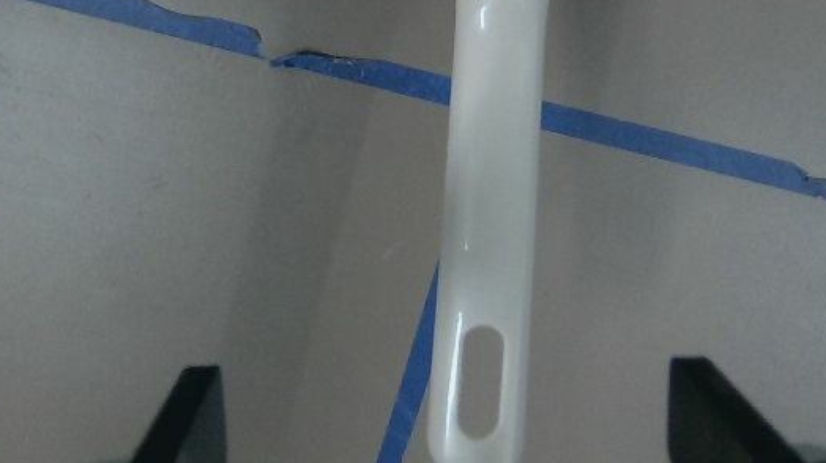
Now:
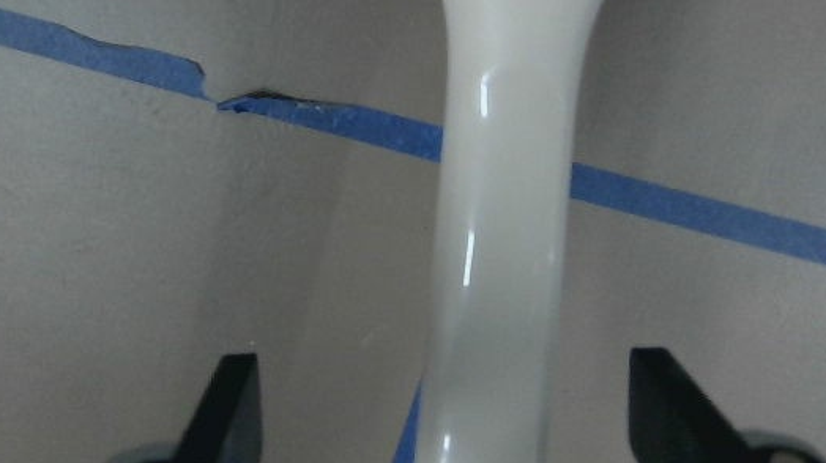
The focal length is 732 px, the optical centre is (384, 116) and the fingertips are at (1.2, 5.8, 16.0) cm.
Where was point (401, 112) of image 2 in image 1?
[413, 65]
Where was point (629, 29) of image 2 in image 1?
out of view
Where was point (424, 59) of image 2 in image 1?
[431, 22]
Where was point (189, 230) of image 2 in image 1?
[245, 166]
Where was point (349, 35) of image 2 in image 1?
[373, 5]
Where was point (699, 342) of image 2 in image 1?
[650, 247]
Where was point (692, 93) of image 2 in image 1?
[635, 45]
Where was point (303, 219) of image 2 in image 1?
[336, 154]
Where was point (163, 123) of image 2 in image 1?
[226, 78]
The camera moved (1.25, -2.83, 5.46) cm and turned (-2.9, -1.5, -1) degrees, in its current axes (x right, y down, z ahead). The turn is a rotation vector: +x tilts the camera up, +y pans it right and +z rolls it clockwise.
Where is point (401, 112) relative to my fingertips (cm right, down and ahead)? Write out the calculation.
Match in image 1: (413, 65)
Lens distortion: small
With the camera's turn undone = (413, 65) rotated by (2.9, 1.5, 1) degrees = (434, 28)
Shift in y = 28 - 112 = -84 px
Pixels from centre = 28 - 116 = -88 px
Depth = (focal length · move down - pixels from centre · move ahead) / shift = (732 · (-2.83) - (-88) · 5.46) / (-84) = (-2071.56 - (-480.48)) / (-84) = -1591.08 / (-84) = 18.9 cm
Right of the camera = (x - centre x) · depth / focal length = (401 - 384) · 18.9 / 732 = 0.4 cm
Down from the camera = (y - centre y) · depth / focal length = (112 - 116) · 18.9 / 732 = -0.1 cm
From the fingertips = (right, down, depth) - fingertips = (0.4, -0.1, 18.9) - (1.2, 5.8, 16.0) = (-0.8, -5.9, 2.9) cm
Between the fingers? no
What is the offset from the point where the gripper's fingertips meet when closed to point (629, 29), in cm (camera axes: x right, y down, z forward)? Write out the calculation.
Match in image 1: out of view, so can't triangulate
Estimated depth ≈ 17.8 cm
Right of the camera = (x - centre x) · depth / focal length = (629 - 384) · 17.8 / 732 = 6.0 cm
Down from the camera = (y - centre y) · depth / focal length = (29 - 116) · 17.8 / 732 = -2.1 cm
From the fingertips = (right, down, depth) - fingertips = (6.0, -2.1, 17.8) - (1.2, 5.8, 16.0) = (4.8, -7.9, 1.8) cm
Between the fingers? no
